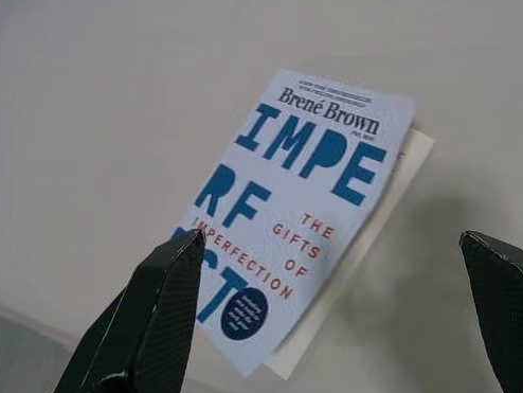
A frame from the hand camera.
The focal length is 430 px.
how long the book located at <298, 226> in real life
(in centimetres)
Answer:
20
